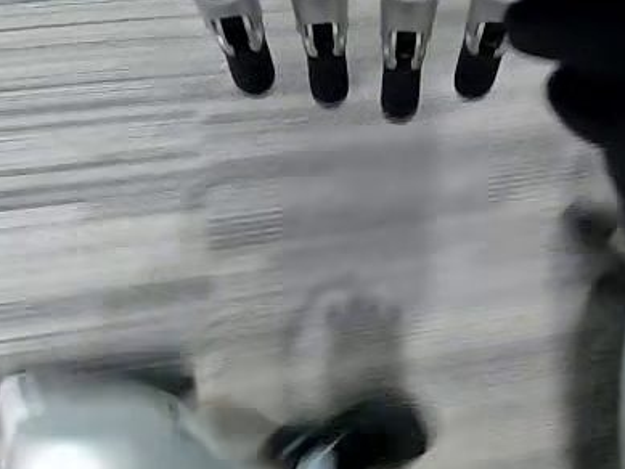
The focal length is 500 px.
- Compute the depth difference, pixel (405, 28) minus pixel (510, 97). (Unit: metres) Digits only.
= -0.452
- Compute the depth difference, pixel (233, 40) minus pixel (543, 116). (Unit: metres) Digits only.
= -0.418
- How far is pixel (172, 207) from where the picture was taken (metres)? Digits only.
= 0.584
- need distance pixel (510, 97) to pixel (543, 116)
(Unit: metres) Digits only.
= 0.049
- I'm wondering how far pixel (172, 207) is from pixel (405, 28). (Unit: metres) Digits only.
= 0.494
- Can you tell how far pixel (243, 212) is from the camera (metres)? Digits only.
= 0.581
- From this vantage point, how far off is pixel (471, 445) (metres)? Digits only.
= 0.576
